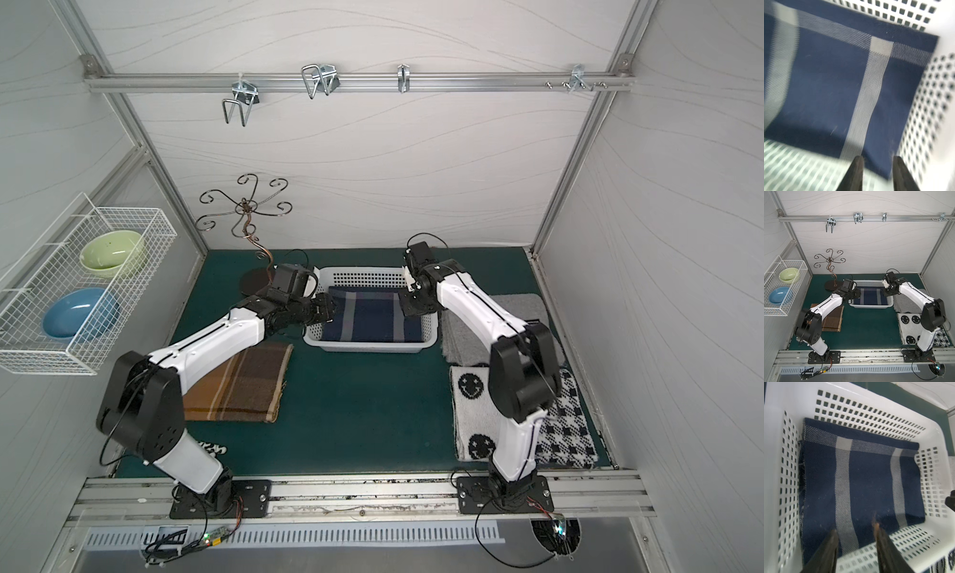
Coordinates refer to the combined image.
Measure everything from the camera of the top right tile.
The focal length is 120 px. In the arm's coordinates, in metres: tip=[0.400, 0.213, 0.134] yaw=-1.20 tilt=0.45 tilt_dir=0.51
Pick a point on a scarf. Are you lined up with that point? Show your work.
Scarf: pixel (822, 85)
Spot straight below the gripper: (879, 133)
Gap right in the picture ≈ -0.092 m
Gap up in the picture ≈ 0.068 m
Picture right, in the arm's axes = (cos(yaw), sin(yaw)) = (cos(-1.20), sin(-1.20)) = (0.362, -0.932)
Picture up, in the arm's axes = (-sin(yaw), cos(yaw)) = (0.932, 0.362)
Move = gap right × picture right + gap up × picture up = -0.092 × (0.362, -0.932) + 0.068 × (0.932, 0.362) = (0.030, 0.110) m
Goal = tip + move = (0.400, 0.213) + (0.030, 0.110) = (0.430, 0.323) m
Length of the move = √(0.030² + 0.110²) = 0.114 m
Lined up (within 0.02 m)? 0.114 ≥ 0.02, so no
